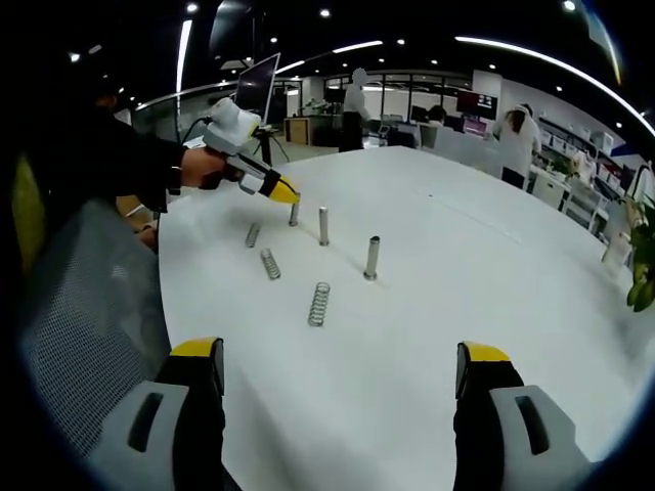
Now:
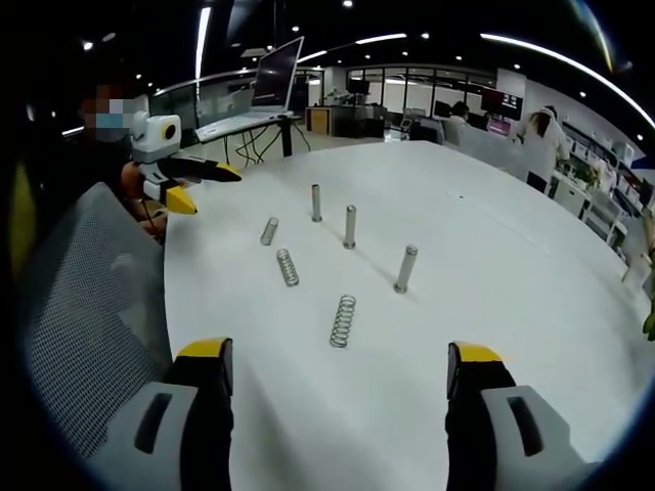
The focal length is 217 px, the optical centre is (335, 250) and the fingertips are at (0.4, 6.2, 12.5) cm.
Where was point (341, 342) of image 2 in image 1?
[318, 321]
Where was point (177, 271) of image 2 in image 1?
[171, 274]
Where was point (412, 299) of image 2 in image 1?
[382, 285]
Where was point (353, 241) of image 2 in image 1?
[327, 239]
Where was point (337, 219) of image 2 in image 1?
[313, 221]
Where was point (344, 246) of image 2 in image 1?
[320, 244]
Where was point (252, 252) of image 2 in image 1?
[237, 253]
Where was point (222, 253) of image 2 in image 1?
[211, 256]
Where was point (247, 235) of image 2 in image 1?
[232, 239]
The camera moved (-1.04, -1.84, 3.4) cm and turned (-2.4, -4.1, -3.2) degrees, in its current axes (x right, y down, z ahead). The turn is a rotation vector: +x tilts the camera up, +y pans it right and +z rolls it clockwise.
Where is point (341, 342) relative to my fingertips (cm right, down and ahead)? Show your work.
Match in image 1: (318, 321)
Lens distortion: small
Without the rotation = (318, 321) rotated by (2.4, 4.1, 3.2) degrees = (330, 310)
Shift in y = 310 − 342 = -32 px
Pixels from centre = 310 − 250 = 60 px
Depth = (focal length × move down − pixels from centre × move ahead) / shift = (217 × (-1.84) − 60 × 3.4) / (-32) = (-399.28 − 204) / (-32) = -603.28 / (-32) = 18.9 cm
Right of the camera ≈ 0.5 cm
Down from the camera ≈ 8.5 cm
From the fingertips = (right, down, depth) − fingertips = (0.5, 8.5, 18.9) − (0.4, 6.2, 12.5) = (0.1, 2.3, 6.4) cm
Would closing now pinch that exact spot? no
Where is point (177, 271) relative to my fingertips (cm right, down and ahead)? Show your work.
Match in image 1: (171, 274)
Lens distortion: too large to triangulate
Depth by eye ≈ 24.8 cm
Right of the camera ≈ -22.4 cm
Down from the camera ≈ 3.0 cm
From the fingertips = (right, down, depth) − fingertips = (-22.4, 3.0, 24.8) − (0.4, 6.2, 12.5) = (-22.8, -3.2, 12.3) cm
Would closing now pinch that exact spot? no
